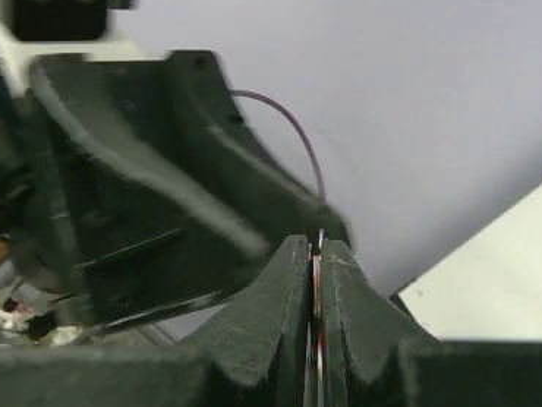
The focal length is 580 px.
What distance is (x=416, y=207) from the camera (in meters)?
0.899

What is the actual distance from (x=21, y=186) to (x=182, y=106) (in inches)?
3.80

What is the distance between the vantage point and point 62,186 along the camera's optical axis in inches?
8.04

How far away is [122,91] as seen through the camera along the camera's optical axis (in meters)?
0.228

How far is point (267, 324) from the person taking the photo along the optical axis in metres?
0.090

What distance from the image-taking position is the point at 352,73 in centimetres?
79.6

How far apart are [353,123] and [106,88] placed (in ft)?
2.092

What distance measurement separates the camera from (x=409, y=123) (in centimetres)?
84.1

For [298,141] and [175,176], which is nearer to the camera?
[175,176]

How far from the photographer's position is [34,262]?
0.898 ft

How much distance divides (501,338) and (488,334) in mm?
21

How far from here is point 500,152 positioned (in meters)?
0.885

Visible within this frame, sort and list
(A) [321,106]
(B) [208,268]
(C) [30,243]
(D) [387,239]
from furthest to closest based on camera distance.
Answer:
(D) [387,239] → (A) [321,106] → (C) [30,243] → (B) [208,268]

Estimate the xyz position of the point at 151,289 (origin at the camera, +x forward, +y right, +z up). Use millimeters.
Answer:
(194, -39, -28)

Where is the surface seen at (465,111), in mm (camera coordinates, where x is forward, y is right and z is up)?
(848, 295, 139)

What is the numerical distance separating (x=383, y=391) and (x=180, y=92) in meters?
0.202

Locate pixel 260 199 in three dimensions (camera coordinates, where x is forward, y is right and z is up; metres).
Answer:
(0.191, -0.003, 0.001)

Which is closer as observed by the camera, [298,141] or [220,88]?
[220,88]

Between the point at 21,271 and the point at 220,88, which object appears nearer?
the point at 220,88

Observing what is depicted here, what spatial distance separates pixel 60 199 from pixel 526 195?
0.814 meters

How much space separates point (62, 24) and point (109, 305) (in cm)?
11.9

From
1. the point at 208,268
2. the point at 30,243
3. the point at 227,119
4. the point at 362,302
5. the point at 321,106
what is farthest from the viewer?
the point at 321,106

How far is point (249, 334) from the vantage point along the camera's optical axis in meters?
0.085
